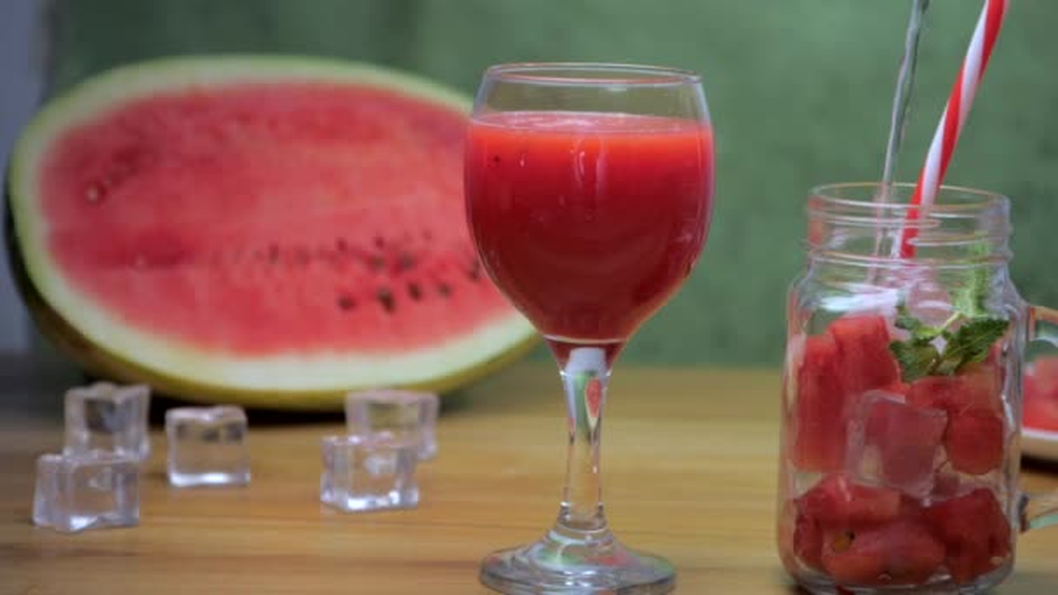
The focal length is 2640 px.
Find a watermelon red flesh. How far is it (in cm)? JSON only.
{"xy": [272, 218], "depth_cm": 105.0}
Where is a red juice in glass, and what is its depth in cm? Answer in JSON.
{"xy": [589, 214], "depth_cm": 77.1}
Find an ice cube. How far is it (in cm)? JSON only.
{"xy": [86, 491], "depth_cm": 85.0}
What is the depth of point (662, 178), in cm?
77.5
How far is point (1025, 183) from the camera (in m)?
1.142
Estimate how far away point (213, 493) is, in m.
0.902
